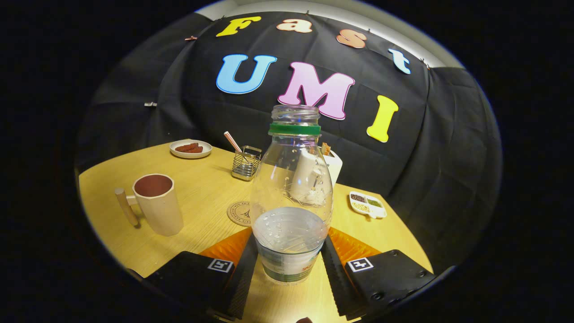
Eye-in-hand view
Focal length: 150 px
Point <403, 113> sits 60.5 cm from the camera.
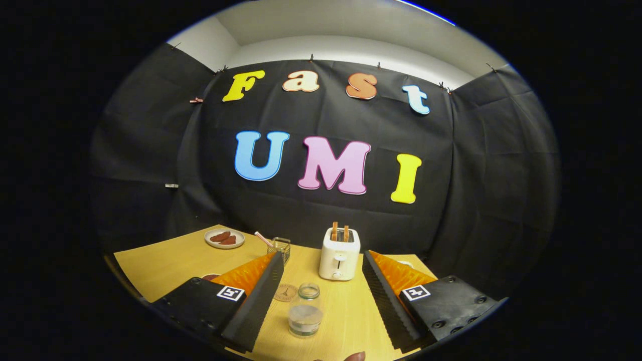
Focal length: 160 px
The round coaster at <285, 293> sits 33.1 cm from the camera.
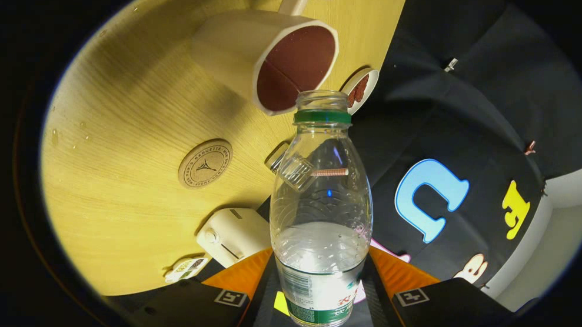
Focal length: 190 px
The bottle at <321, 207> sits 9.0 cm from the camera.
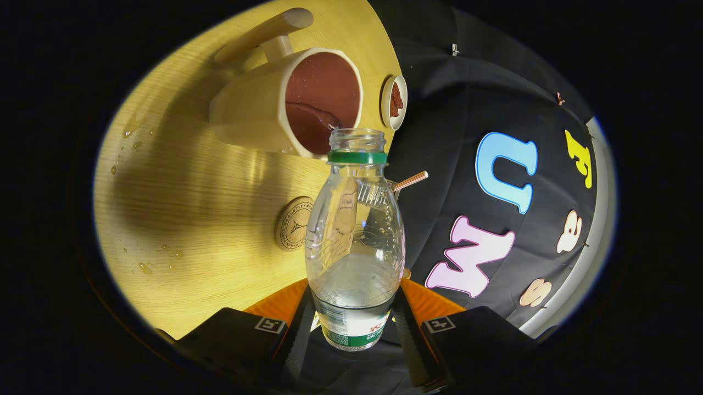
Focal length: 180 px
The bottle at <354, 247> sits 9.1 cm from the camera.
